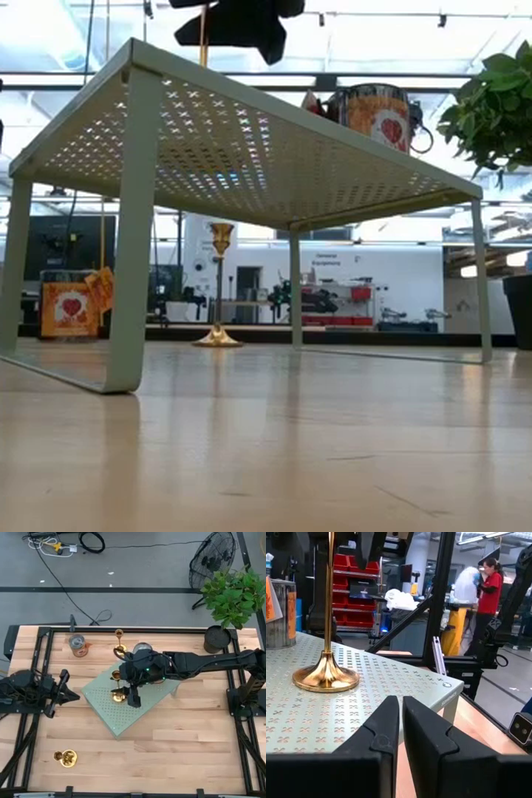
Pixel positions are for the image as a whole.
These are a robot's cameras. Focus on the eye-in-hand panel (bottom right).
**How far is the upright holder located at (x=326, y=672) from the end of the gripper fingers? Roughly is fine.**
14 cm.

